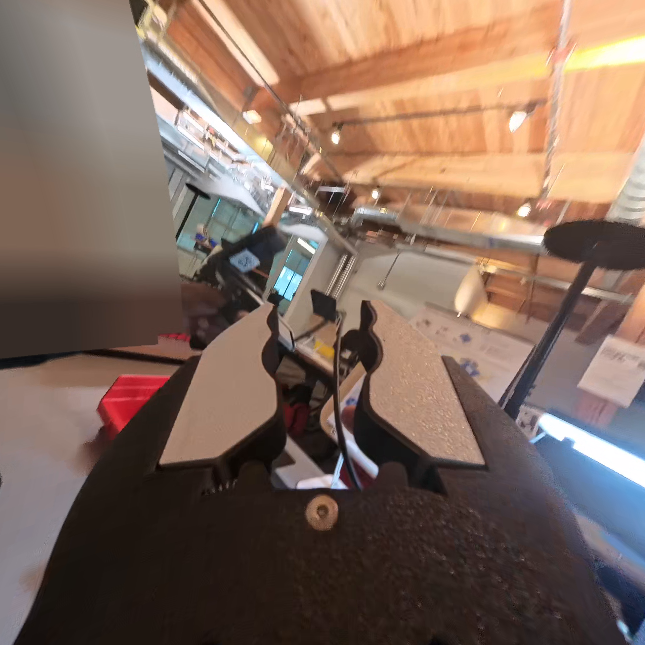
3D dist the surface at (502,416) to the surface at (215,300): 13.2 inches.
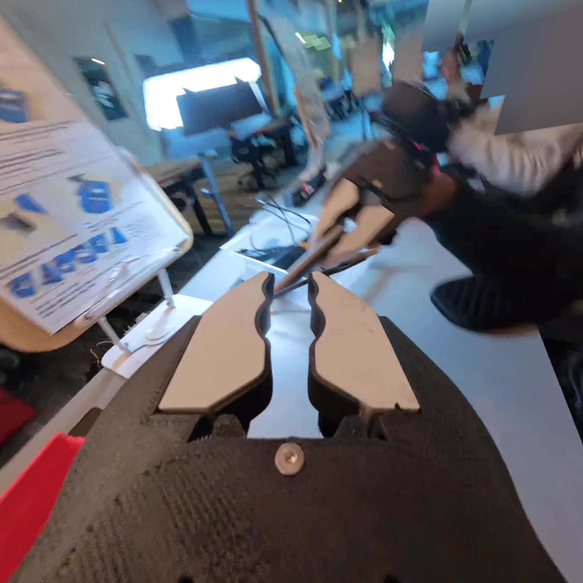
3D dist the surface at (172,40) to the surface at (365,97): 191.0 inches.
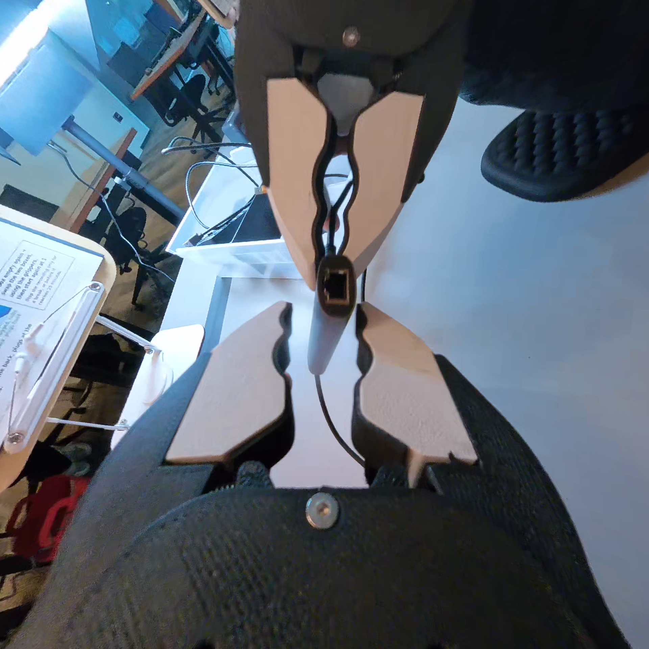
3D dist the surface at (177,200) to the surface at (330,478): 139.2 inches.
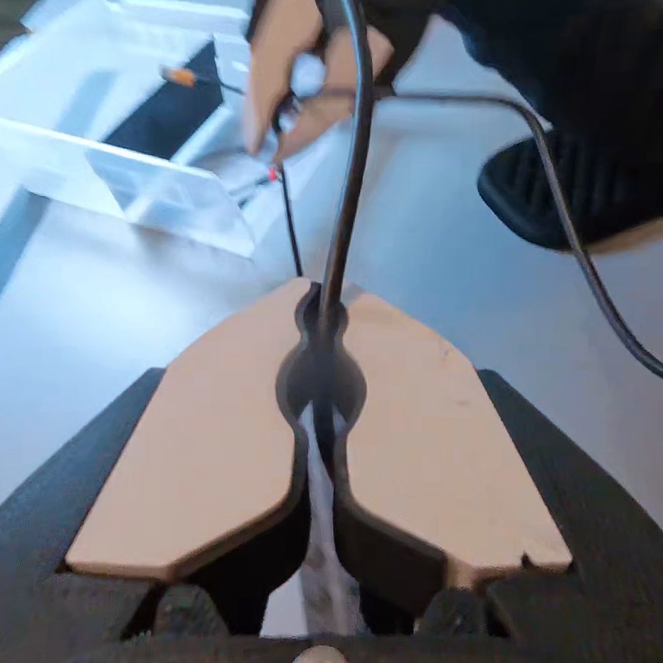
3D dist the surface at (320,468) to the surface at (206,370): 10.5 inches.
